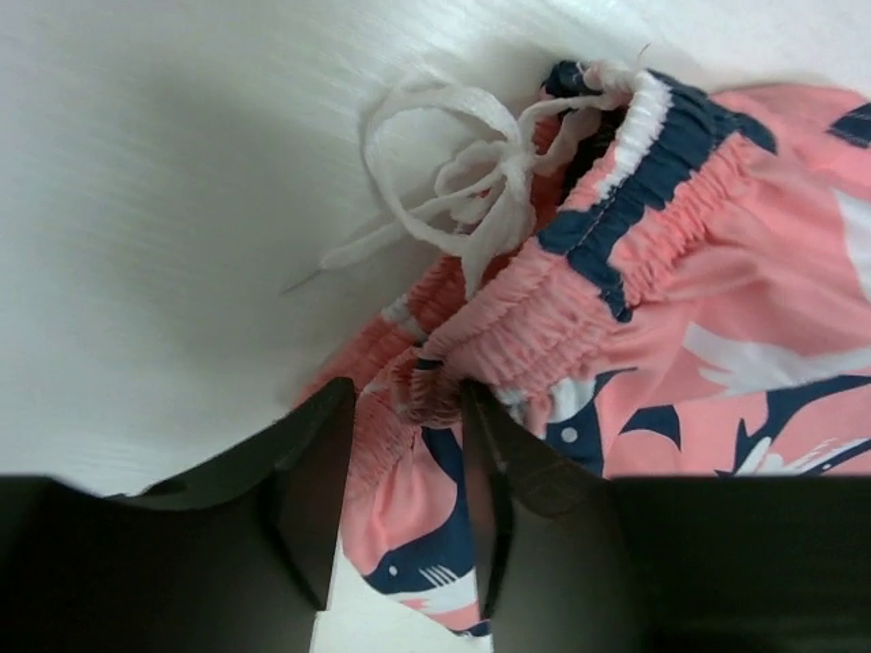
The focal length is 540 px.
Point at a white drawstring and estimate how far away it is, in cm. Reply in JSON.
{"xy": [491, 211], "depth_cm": 13.1}
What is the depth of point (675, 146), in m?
0.116
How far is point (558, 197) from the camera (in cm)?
13.6
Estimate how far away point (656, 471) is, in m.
0.187
